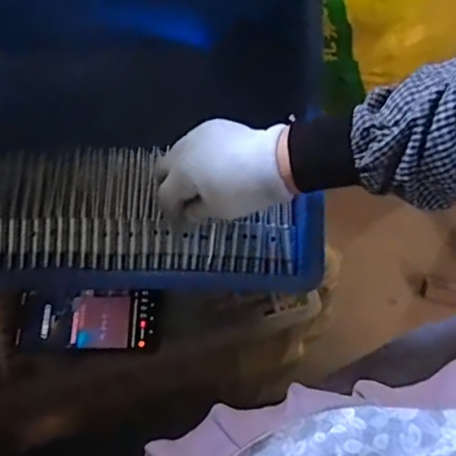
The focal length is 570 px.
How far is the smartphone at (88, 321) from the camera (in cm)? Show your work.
Edges: (16, 321), (158, 321)
Real size parallel to the image plane ≈ 15.7 cm
Size in pixels = 158 - 16 = 142 px
Depth = focal length · real size / size in pixels = 570 · 15.7 / 142 = 63.0 cm
